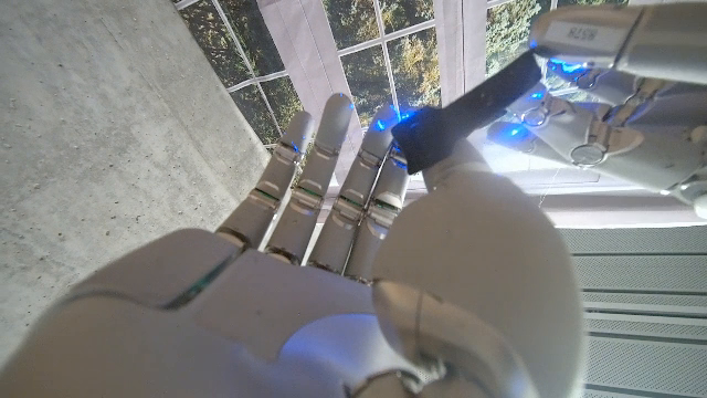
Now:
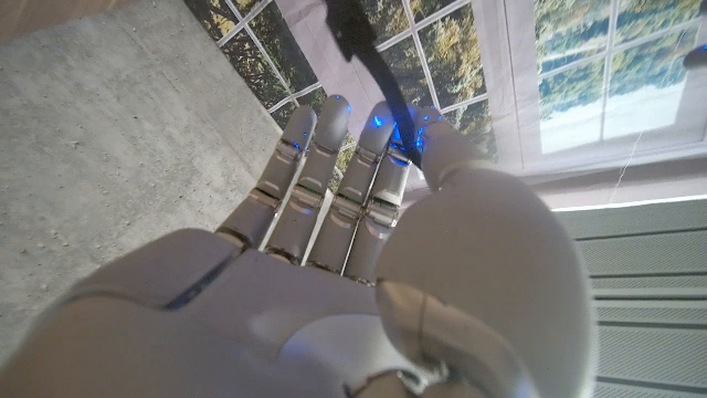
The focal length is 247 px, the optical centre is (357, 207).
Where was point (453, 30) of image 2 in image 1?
[418, 48]
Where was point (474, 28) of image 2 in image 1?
[436, 51]
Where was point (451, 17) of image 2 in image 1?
[417, 36]
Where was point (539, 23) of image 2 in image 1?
[489, 60]
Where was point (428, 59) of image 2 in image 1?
[393, 70]
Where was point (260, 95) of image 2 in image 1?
[219, 71]
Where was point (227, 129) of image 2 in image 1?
[177, 101]
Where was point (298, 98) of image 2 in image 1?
[262, 83]
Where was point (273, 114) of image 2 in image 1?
[233, 94]
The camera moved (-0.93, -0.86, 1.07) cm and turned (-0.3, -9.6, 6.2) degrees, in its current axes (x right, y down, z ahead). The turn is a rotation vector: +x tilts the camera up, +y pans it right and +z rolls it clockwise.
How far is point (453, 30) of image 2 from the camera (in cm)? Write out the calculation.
Same point in image 1: (418, 48)
Lens distortion: small, but non-square pixels can throw off triangulation
Depth by eye: about 52.0 cm
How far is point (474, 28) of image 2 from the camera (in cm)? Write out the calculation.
Same point in image 1: (436, 51)
Lens distortion: small, but non-square pixels can throw off triangulation
Depth by eye: about 50.9 cm
